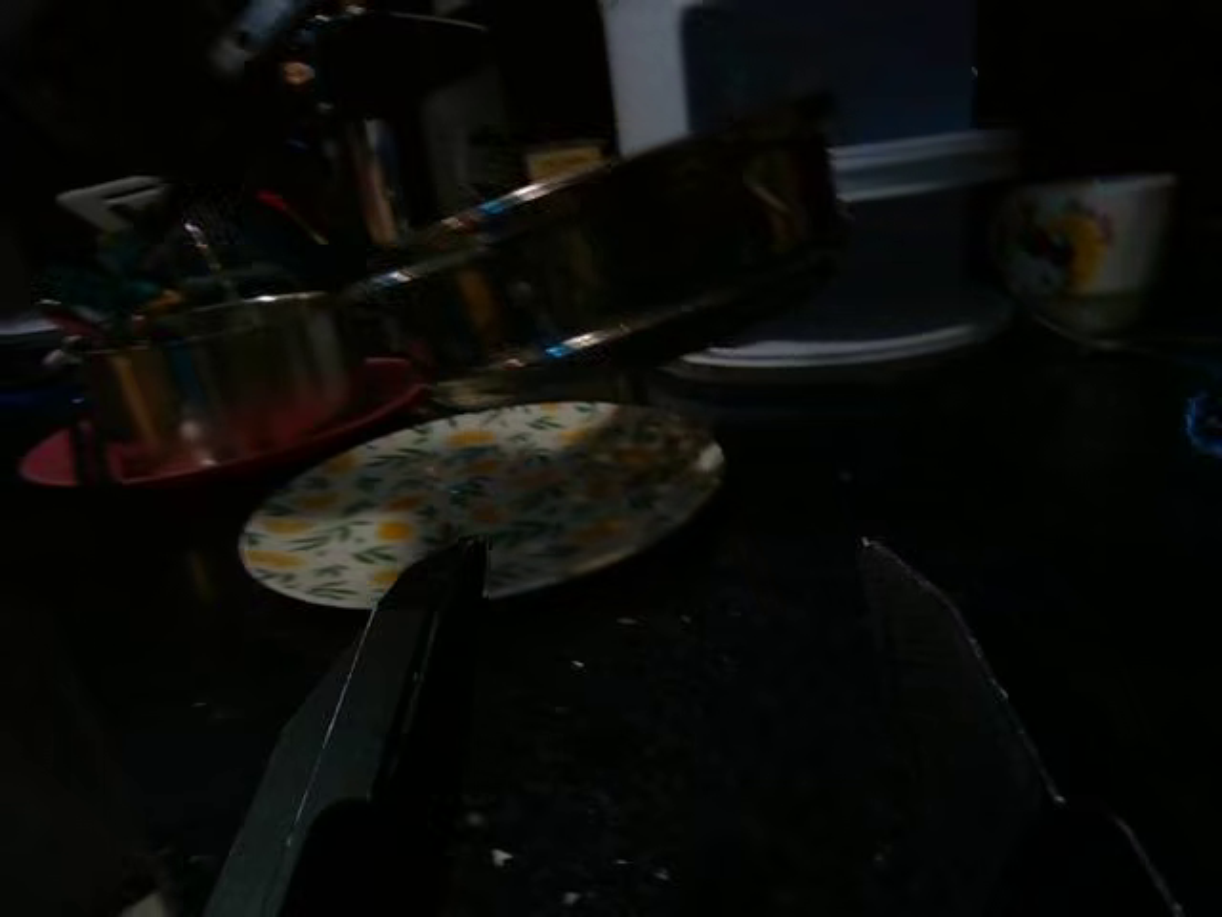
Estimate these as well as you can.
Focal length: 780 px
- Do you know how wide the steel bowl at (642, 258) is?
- 5.0cm
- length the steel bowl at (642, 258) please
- 13.1cm
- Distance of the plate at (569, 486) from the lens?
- 31.3cm
